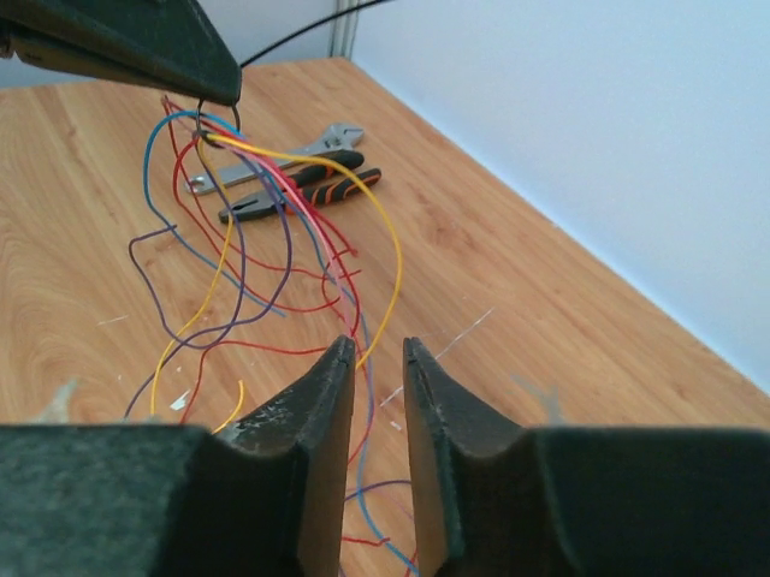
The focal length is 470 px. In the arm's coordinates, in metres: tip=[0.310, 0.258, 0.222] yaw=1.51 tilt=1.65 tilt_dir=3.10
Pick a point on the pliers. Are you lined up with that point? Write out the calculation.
Pliers: at (258, 204)
Where the gripper would land if it went straight down: (297, 542)
Gap right in the image ≈ -0.081 m
Gap up in the image ≈ 0.303 m
Image right, in the arm's axes = (cos(yaw), sin(yaw)) = (cos(1.51), sin(1.51)) = (0.061, 0.998)
Image up, in the arm's axes = (-sin(yaw), cos(yaw)) = (-0.998, 0.061)
Move = gap right × image right + gap up × image up = -0.081 × (0.061, 0.998) + 0.303 × (-0.998, 0.061) = (-0.307, -0.062) m
New position = tip + move = (0.310, 0.258) + (-0.307, -0.062) = (0.003, 0.196) m
Length of the move = √((-0.307)² + (-0.062)²) = 0.313 m
Lined up (within 0.02 m)? 0.313 ≥ 0.02, so no
